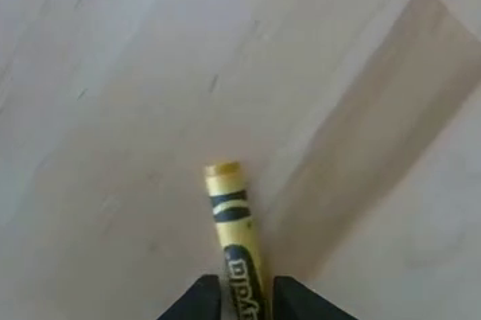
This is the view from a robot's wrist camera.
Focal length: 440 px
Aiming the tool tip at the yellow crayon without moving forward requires 0.3 inches to the left and 1.2 inches up.
